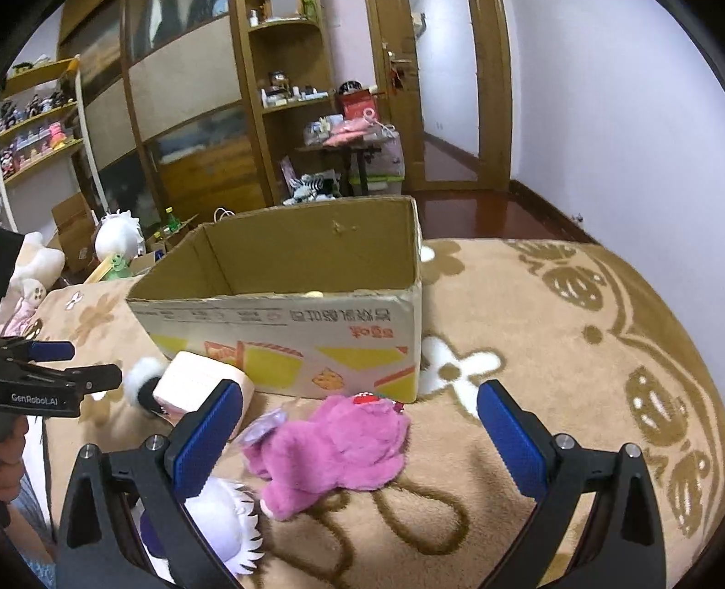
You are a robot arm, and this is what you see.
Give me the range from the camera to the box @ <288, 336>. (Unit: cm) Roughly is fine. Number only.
17
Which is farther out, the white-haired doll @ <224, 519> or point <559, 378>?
point <559, 378>
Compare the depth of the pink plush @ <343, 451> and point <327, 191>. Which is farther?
point <327, 191>
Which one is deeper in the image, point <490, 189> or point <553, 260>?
point <490, 189>
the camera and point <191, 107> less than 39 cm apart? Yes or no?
no
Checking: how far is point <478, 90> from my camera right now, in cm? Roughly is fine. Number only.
138
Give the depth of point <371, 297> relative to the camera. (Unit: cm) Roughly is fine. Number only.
14
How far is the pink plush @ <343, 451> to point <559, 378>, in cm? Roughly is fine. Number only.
18
